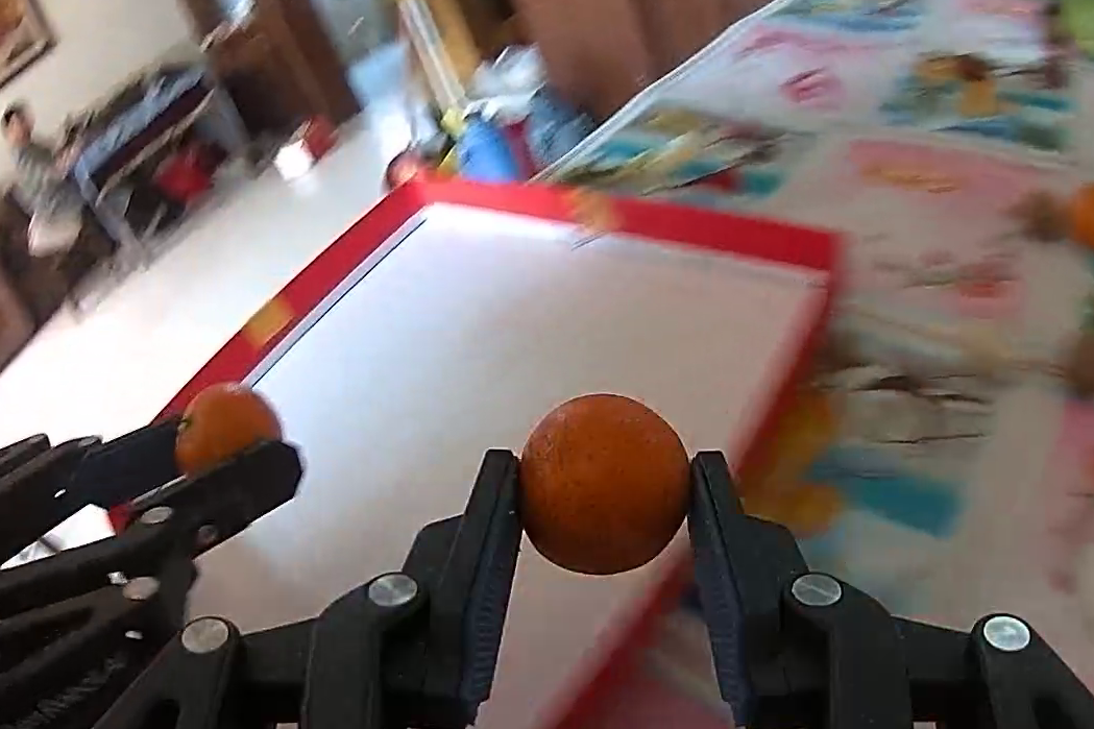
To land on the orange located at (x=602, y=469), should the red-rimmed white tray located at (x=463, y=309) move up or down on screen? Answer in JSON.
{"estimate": "down"}

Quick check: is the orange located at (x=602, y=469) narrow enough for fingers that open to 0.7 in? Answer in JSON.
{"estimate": false}

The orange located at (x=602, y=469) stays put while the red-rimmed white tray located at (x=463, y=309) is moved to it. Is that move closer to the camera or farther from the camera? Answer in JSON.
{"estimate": "closer"}

